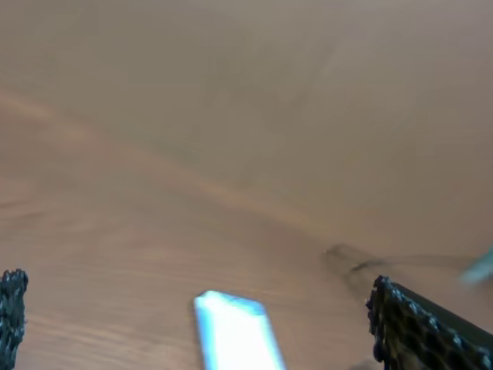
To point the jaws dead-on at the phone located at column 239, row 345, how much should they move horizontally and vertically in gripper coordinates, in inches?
right: 1.5 inches and down: 9.5 inches
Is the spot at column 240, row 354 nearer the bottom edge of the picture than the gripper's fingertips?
yes
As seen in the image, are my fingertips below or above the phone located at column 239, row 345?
above
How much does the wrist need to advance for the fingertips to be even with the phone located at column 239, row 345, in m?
about 0.173 metres
